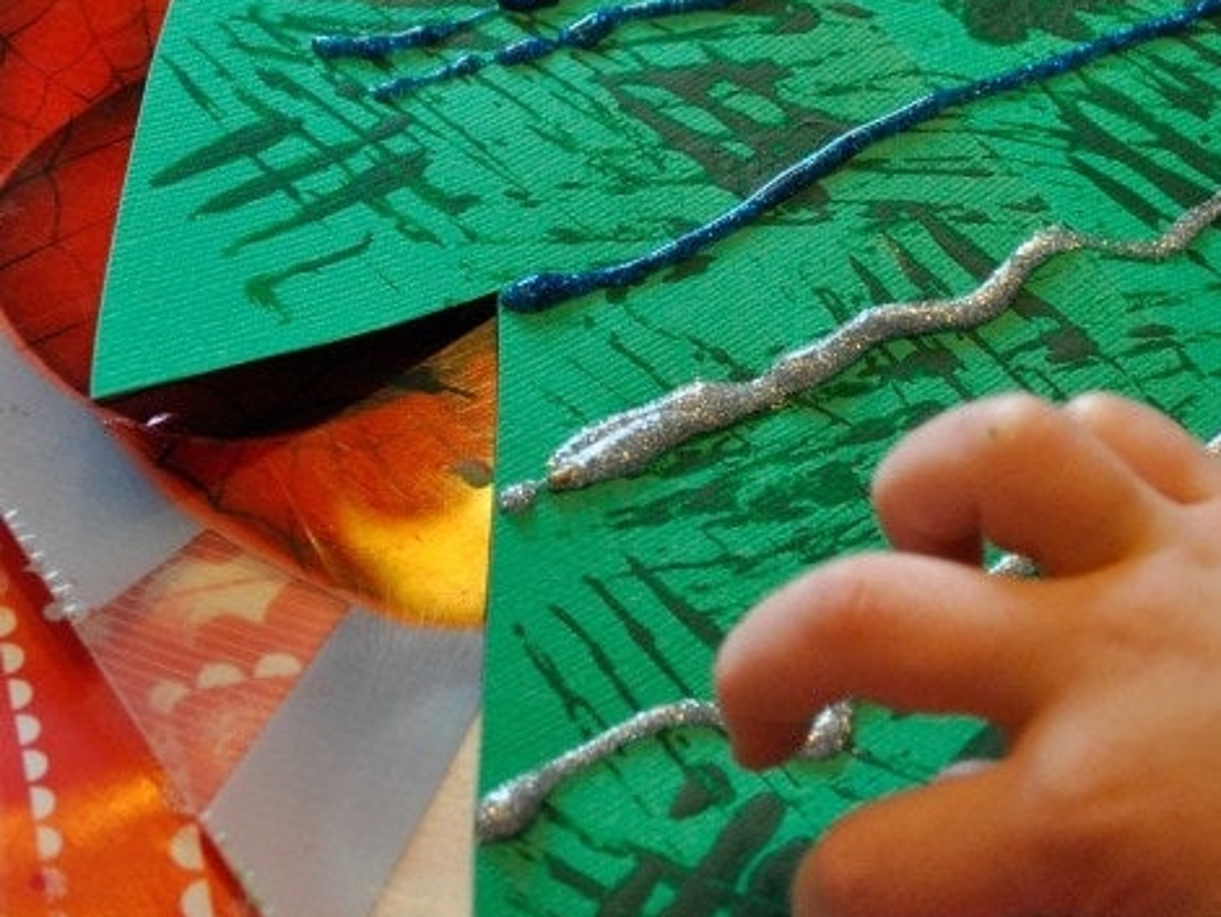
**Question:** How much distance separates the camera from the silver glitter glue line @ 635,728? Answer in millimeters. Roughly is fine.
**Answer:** Around 269 mm

